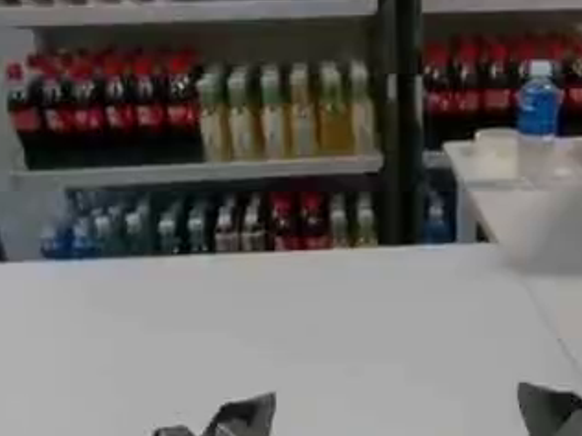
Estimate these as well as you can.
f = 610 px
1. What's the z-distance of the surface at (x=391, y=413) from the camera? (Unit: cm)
Depth: 48.6 centimetres.
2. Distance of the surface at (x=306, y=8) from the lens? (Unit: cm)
Roughly 142.0 centimetres.
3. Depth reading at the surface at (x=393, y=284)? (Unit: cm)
Estimated at 71.0 centimetres.
